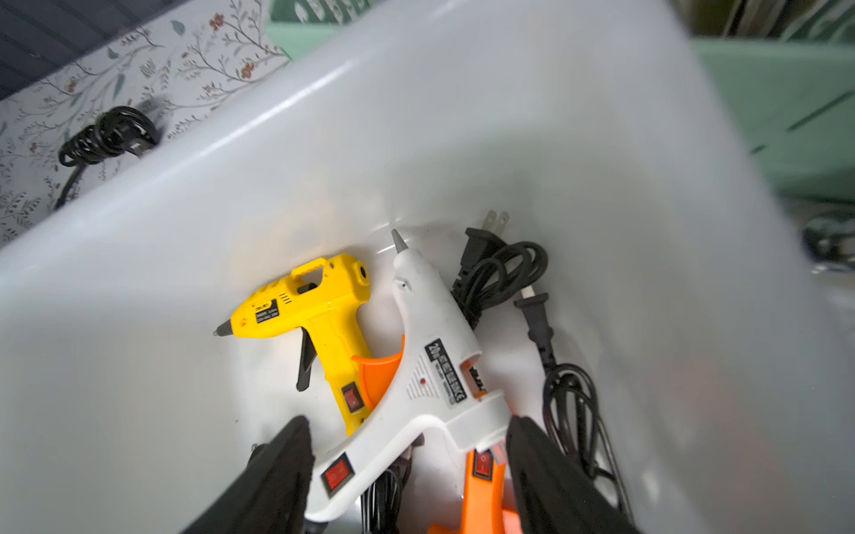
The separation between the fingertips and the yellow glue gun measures 13.8 centimetres.
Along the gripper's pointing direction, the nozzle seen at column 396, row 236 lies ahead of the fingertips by 12.4 centimetres.
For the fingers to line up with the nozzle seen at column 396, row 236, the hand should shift 1.4 centimetres to the left.
